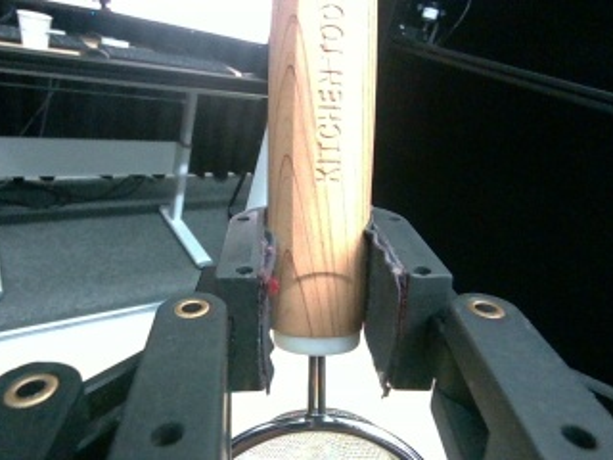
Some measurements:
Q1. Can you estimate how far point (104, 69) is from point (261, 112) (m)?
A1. 1.22 metres.

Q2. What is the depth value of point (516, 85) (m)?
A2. 1.08 metres.

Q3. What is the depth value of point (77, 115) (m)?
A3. 1.49 metres.

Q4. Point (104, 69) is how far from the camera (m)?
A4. 0.90 metres.

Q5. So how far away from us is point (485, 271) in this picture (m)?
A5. 1.25 metres.

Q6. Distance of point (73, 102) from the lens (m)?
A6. 1.46 metres.

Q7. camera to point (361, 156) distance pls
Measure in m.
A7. 0.10 metres.

